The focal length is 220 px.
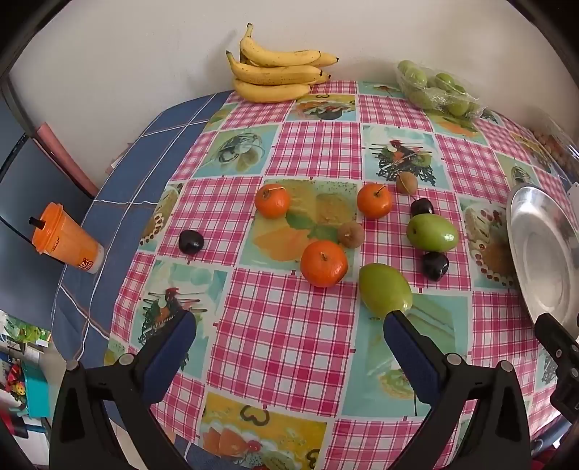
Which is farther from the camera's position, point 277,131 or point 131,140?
point 131,140

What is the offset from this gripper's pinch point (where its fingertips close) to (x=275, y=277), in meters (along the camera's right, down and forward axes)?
(-0.012, -0.006, 0.083)

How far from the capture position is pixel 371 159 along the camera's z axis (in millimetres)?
260

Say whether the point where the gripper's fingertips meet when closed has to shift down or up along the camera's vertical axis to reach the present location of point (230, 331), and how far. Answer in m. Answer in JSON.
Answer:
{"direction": "down", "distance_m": 0.044}

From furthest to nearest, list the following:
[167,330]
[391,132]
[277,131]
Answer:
[277,131] > [391,132] > [167,330]

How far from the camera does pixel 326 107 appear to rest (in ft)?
1.076

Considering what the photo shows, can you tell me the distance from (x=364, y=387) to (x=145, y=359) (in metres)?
0.166

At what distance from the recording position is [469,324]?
0.495 ft

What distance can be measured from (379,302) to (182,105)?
27.26 inches

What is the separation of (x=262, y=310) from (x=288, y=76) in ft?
1.309

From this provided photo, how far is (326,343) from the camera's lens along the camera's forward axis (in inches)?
6.96

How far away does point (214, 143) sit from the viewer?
33.9cm

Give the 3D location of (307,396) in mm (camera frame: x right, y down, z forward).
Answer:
(16, 126, 157)

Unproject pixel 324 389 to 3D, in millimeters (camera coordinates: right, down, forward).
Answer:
(30, 118, 158)

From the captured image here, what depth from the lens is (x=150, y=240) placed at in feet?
0.890

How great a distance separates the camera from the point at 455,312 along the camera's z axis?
16.0 centimetres

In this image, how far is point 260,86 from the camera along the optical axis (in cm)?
35.9

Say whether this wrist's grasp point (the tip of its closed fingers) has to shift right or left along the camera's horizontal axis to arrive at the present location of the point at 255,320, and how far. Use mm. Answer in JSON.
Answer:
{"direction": "left", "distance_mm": 30}

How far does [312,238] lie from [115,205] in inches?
15.60

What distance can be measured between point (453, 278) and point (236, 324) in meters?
0.218

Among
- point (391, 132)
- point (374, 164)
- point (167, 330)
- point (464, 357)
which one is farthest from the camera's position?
point (391, 132)

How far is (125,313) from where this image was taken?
224mm

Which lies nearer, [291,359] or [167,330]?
[167,330]

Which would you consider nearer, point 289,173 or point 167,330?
point 167,330

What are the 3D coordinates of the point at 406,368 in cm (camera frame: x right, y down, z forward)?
(4.8, 4.9, 7.2)

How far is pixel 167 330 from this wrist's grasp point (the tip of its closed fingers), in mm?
73

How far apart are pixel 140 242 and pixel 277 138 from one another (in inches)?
10.13
